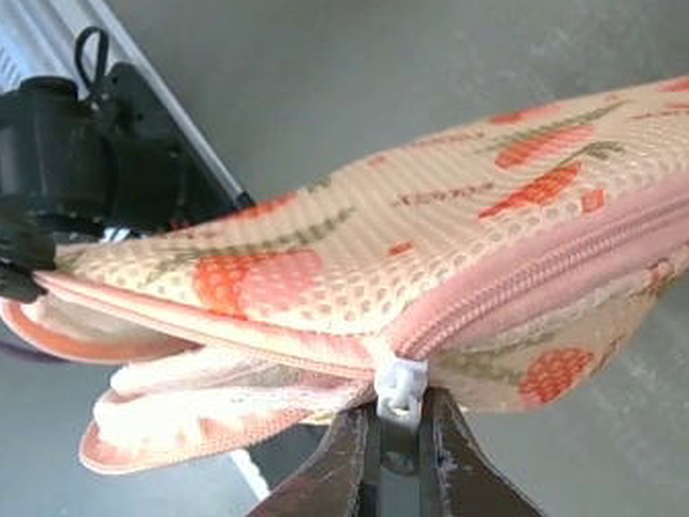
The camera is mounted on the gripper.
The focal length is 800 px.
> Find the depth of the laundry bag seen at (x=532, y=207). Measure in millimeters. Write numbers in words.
one hundred fifty-one millimetres
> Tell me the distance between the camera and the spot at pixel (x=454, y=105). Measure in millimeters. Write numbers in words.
four hundred fifty millimetres
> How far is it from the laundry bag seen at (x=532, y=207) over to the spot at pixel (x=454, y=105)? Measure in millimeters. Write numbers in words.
three hundred nine millimetres
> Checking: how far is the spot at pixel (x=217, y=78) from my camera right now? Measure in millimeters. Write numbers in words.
five hundred fifty-nine millimetres
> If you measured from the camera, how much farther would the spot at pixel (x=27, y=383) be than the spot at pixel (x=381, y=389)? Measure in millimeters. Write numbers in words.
five hundred sixty-five millimetres
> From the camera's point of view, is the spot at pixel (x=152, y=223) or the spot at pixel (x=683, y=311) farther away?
the spot at pixel (x=152, y=223)
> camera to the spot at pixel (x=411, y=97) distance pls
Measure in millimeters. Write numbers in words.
four hundred sixty-seven millimetres
